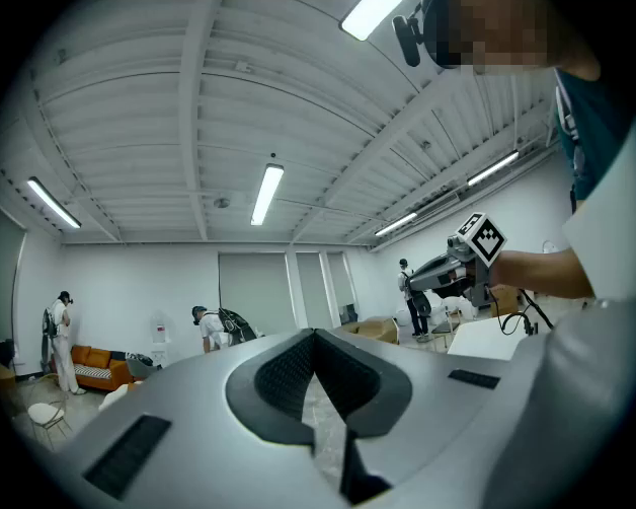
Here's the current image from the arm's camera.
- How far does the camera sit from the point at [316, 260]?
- 4.42 metres.
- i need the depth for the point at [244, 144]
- 1.36 metres.
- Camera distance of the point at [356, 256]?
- 5.16 metres.
